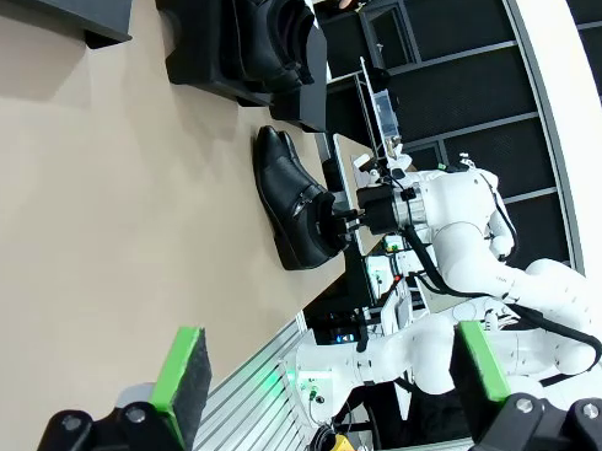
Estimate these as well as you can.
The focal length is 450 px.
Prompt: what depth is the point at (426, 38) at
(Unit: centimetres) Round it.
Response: 479

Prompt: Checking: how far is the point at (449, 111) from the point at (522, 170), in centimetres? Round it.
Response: 108

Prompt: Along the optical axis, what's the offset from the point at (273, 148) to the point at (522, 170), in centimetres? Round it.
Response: 372

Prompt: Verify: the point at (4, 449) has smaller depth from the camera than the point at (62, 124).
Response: Yep

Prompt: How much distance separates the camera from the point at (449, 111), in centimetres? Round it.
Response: 477

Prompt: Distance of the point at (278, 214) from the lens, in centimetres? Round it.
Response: 78

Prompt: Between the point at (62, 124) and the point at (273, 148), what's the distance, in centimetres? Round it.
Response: 46

